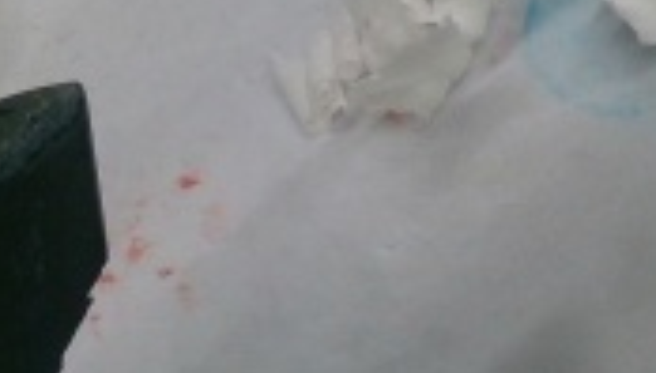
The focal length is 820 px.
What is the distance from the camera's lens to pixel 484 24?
175mm

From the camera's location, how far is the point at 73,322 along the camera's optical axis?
100 millimetres

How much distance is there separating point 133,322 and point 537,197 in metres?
0.081

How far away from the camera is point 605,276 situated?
0.139 meters

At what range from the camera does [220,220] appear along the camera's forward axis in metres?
0.168

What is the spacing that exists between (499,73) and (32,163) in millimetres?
105

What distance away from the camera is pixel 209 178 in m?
0.174

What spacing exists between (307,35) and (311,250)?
0.055 m

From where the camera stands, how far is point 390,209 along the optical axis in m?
0.158

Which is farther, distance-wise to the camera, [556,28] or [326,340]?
[556,28]

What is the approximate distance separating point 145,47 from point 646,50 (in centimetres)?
11.5

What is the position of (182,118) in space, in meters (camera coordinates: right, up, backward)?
(-0.032, 0.015, -0.185)

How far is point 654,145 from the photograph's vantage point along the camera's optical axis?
0.149 metres

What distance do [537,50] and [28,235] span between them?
0.114 metres

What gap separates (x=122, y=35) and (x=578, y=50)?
0.362 ft

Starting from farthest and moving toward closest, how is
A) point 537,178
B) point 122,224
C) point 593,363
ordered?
point 122,224
point 537,178
point 593,363

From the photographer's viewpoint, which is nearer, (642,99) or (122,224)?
(642,99)

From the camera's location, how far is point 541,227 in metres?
0.147

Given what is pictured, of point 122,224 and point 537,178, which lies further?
point 122,224

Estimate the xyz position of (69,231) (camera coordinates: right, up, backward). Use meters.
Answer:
(-0.031, -0.005, -0.099)

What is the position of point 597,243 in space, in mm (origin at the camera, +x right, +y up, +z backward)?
(48, -10, -143)

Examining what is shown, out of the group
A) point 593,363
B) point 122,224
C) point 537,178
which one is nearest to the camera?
point 593,363

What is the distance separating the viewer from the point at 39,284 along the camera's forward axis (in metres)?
0.091
